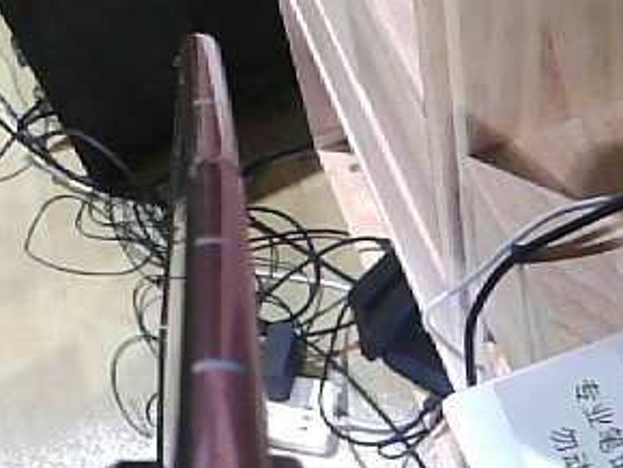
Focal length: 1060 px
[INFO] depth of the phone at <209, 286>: 5 in.
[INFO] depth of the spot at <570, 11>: 18 in.
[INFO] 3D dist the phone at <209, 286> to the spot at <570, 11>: 15 in.
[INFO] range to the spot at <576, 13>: 18 in.
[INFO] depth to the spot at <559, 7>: 18 in.
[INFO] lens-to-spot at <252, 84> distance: 60 in.
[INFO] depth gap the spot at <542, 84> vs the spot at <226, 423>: 15 in.
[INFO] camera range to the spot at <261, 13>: 57 in.
